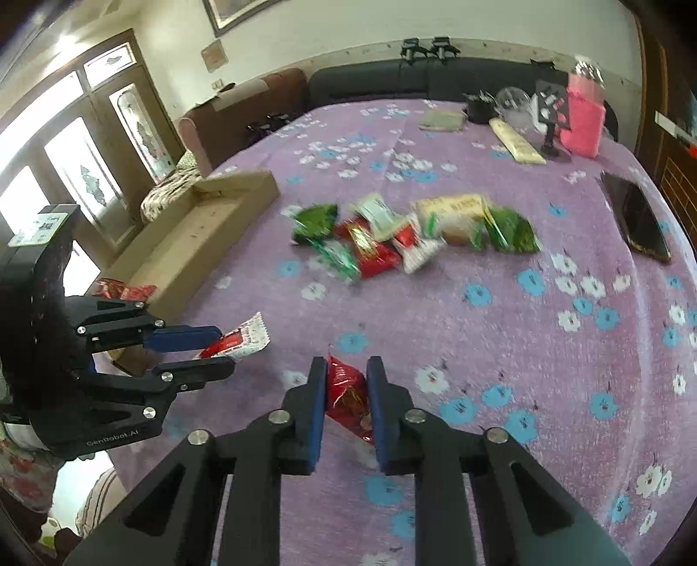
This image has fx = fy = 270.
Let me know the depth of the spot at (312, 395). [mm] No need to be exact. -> About 90 mm
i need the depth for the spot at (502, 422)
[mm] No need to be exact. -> About 121 mm
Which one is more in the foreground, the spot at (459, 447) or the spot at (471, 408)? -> The spot at (459, 447)
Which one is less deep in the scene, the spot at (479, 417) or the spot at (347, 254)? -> The spot at (479, 417)
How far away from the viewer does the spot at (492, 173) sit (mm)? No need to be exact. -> About 272 mm
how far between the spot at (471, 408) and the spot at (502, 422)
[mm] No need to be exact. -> About 22 mm
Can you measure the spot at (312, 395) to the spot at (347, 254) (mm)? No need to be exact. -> About 138 mm
